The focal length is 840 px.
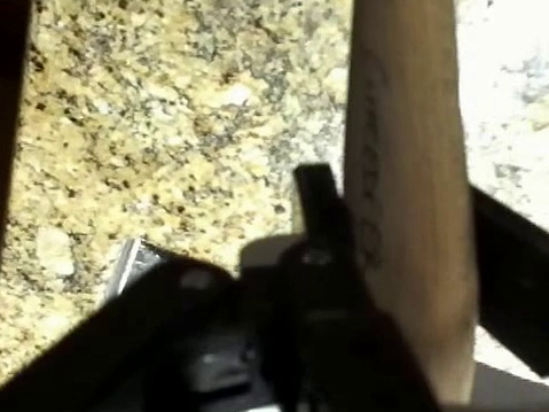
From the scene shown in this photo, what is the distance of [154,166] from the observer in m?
0.568

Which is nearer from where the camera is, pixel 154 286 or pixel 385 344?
pixel 385 344

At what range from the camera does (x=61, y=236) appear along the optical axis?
0.654 meters

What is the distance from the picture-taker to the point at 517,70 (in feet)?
1.471

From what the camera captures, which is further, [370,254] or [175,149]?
[175,149]

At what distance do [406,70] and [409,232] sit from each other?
0.091ft

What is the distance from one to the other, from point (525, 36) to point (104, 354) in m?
0.374

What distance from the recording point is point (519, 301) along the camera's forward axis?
0.142 m

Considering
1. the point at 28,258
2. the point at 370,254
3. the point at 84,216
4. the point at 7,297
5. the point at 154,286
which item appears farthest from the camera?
the point at 7,297

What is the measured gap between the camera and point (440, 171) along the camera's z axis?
14.3 cm

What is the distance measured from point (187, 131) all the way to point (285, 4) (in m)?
0.125

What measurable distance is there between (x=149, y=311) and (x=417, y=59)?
6.5 centimetres

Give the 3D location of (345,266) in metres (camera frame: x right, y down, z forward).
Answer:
(0.010, 0.009, 0.125)

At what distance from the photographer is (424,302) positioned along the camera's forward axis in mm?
140

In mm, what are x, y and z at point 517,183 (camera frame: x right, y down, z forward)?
(146, -14, 514)

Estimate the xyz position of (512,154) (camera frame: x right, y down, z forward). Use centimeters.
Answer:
(13.9, -3.1, 49.6)

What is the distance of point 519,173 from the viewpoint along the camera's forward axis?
507 mm

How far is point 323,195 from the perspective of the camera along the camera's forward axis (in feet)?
0.492

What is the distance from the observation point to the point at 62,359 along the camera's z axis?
103mm

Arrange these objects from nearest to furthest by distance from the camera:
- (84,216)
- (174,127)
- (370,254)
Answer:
(370,254), (174,127), (84,216)

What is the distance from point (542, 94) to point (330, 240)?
0.358m

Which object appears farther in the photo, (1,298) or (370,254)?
(1,298)

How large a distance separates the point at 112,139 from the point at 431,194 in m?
0.435
